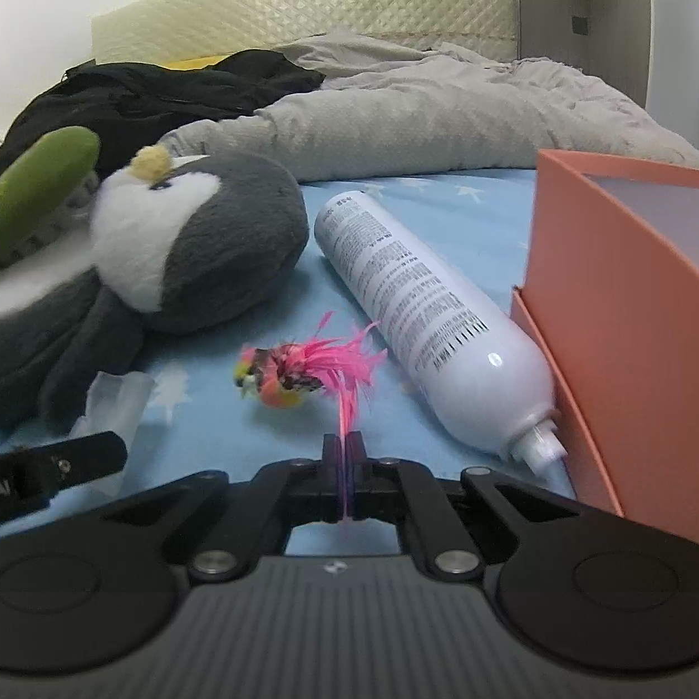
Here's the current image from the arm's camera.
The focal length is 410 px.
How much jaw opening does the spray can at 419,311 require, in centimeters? roughly 5.6 cm
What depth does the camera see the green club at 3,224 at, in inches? roughly 6.8 in
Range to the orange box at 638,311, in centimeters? roughly 11.3 cm
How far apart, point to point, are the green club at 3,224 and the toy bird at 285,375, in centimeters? roughly 19.3 cm
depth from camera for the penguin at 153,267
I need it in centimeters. roughly 20.7 cm
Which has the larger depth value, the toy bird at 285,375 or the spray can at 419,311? the spray can
